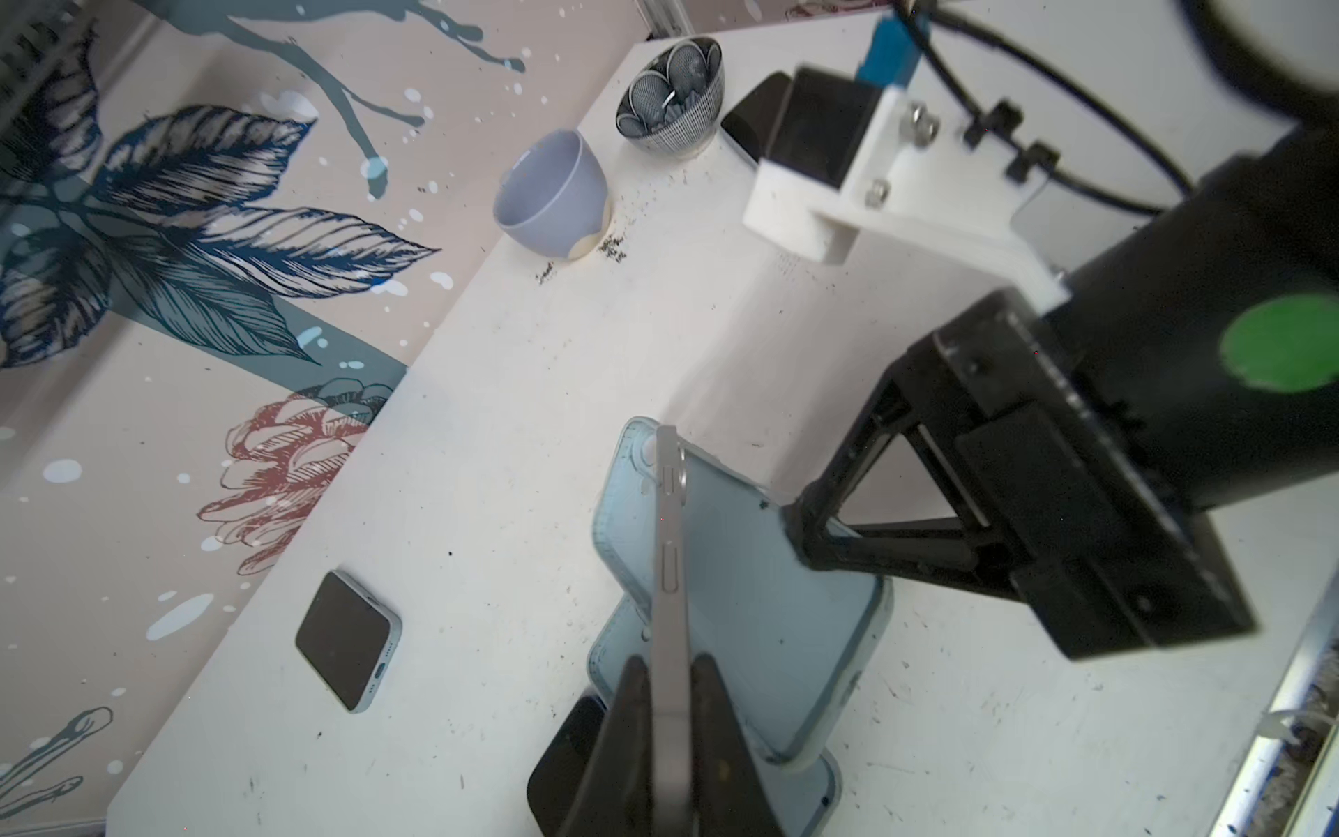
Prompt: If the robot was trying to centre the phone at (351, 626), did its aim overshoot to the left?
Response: no

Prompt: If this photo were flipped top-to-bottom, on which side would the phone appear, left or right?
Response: left

